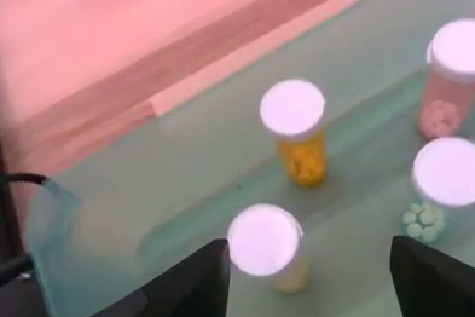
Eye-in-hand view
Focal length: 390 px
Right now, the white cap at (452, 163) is 0.071 m from the gripper tips.
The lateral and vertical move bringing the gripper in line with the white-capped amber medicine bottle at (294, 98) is 0.001 m left and 0.034 m up.
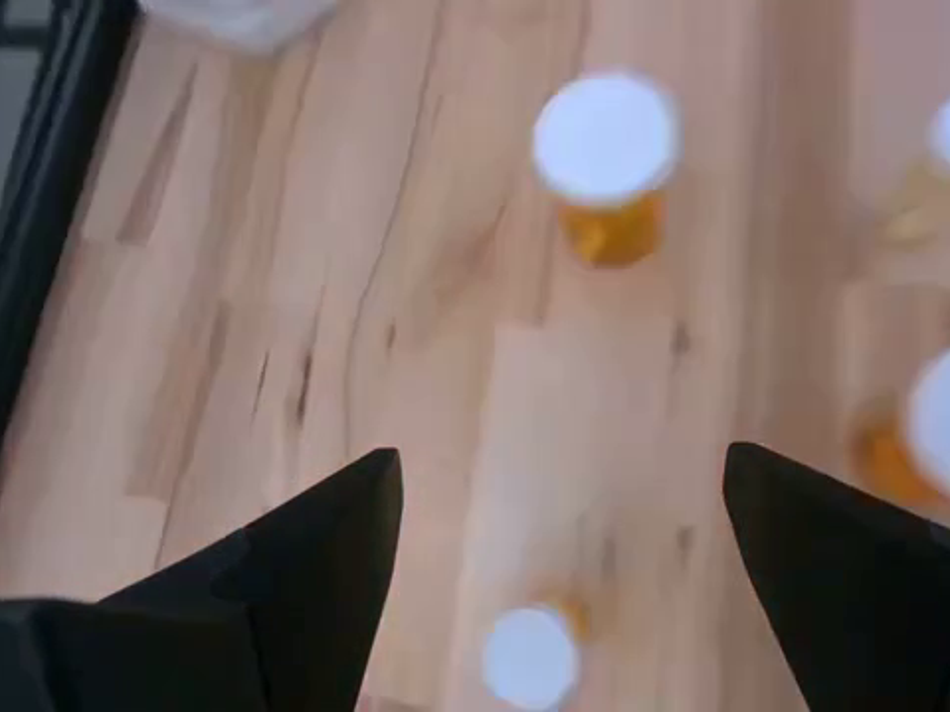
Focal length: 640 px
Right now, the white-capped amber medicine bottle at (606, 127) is 0.138 m from the gripper tips.
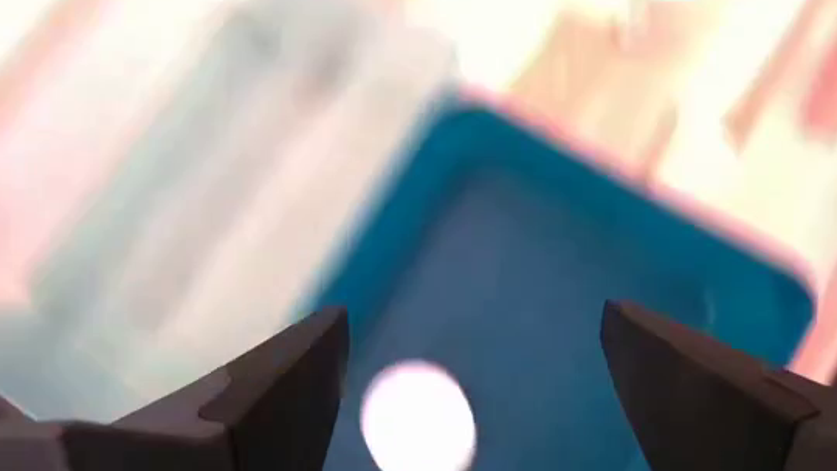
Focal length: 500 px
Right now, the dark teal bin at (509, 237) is 0.197 m from the gripper tips.
